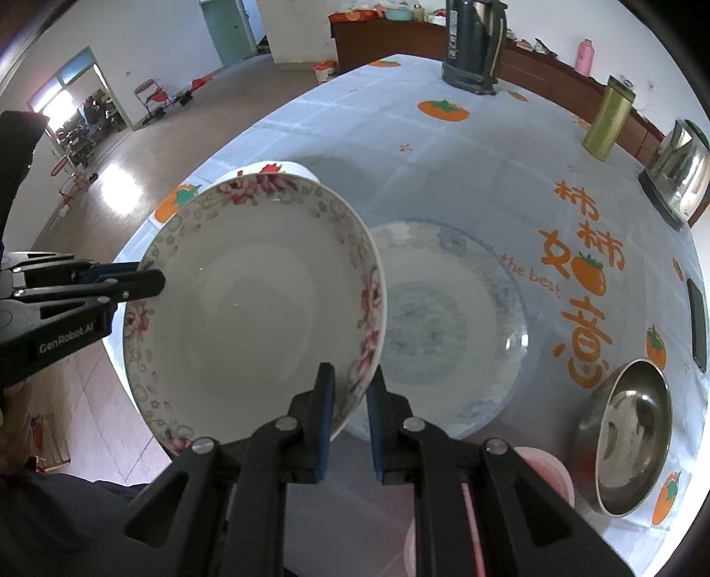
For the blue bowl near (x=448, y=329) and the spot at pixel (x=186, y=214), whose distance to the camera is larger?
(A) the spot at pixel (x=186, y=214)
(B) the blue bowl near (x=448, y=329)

(B)

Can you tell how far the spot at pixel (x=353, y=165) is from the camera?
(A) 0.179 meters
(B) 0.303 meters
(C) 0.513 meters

(B)

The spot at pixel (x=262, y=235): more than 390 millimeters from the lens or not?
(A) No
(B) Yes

(A)

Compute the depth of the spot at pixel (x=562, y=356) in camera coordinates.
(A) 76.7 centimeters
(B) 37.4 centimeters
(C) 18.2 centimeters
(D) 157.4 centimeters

(C)

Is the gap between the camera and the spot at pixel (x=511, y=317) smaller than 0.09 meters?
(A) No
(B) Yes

(A)

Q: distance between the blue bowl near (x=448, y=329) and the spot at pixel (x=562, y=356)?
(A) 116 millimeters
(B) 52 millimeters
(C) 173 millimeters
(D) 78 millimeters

(A)

